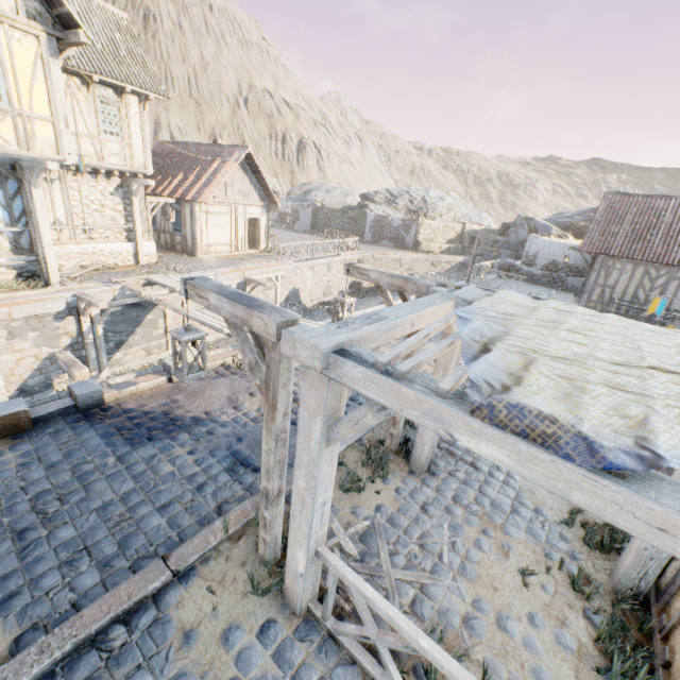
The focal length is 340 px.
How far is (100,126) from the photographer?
42.7 ft

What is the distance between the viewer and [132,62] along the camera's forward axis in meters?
13.7

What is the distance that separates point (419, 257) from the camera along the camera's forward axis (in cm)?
3108

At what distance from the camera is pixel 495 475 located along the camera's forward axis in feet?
18.7

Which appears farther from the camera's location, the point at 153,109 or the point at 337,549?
the point at 153,109

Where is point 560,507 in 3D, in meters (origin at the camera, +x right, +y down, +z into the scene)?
(3.38, 2.56, 5.21)

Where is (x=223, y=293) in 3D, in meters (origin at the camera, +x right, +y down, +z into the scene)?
(-1.08, -0.43, 3.16)

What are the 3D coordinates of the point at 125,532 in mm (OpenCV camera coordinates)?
(-2546, 2293, 4043)

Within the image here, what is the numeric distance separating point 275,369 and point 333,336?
76 centimetres

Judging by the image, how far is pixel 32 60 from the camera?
879 centimetres

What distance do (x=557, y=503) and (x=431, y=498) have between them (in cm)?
202

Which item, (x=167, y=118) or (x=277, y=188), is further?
(x=167, y=118)

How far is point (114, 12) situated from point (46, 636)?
67.5ft

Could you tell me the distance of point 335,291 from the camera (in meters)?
26.7

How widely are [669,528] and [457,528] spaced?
3780 mm

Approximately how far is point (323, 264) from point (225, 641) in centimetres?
2217

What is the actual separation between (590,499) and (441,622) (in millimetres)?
3044

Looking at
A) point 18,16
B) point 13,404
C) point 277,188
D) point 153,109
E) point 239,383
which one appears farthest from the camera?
point 153,109

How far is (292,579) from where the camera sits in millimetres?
3365

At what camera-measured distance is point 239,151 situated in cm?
1880

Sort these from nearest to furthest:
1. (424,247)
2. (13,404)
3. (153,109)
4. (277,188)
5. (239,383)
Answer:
(13,404) → (239,383) → (424,247) → (277,188) → (153,109)

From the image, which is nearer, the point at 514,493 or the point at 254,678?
the point at 254,678

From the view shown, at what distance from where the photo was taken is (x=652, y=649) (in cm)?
346
